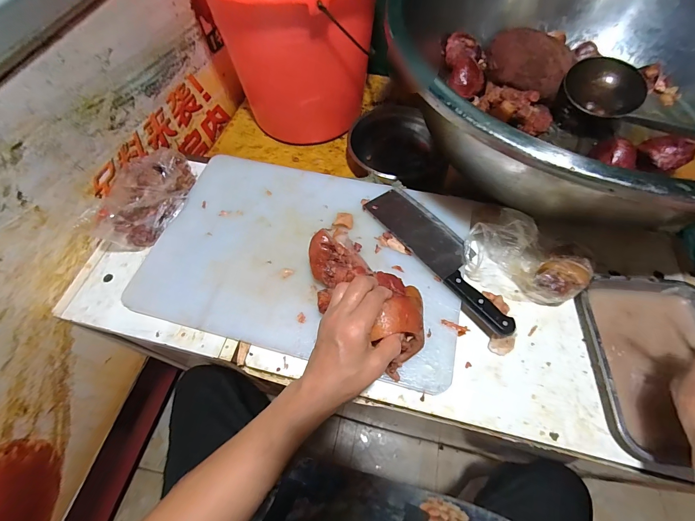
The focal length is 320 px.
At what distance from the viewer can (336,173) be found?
0.777 meters

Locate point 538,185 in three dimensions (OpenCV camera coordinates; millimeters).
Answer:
(262, -104, 446)

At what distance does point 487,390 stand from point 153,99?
0.798m

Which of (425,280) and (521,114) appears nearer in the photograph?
(425,280)

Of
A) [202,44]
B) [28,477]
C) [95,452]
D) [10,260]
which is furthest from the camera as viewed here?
[202,44]

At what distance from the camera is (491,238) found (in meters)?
0.502

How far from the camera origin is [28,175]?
467mm

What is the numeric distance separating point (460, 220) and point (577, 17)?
59.7 cm

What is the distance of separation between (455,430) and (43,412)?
1.001m

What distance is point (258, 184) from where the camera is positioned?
1.965ft

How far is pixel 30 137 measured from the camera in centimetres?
46.6

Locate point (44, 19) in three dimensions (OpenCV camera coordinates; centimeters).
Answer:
(-42.1, -33.6, 45.2)

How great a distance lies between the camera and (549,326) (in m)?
0.477

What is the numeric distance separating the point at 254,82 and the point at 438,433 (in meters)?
1.093

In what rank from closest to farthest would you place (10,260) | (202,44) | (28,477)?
(10,260)
(28,477)
(202,44)

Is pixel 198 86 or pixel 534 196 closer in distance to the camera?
pixel 534 196

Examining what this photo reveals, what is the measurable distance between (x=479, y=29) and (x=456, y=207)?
15.33 inches

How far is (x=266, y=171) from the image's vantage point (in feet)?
1.998

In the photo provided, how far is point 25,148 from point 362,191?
502 mm

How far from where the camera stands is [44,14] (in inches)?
17.81

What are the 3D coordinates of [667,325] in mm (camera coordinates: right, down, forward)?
(457, 92, 464)

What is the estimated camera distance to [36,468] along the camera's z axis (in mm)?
543

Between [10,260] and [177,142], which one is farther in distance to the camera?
[177,142]
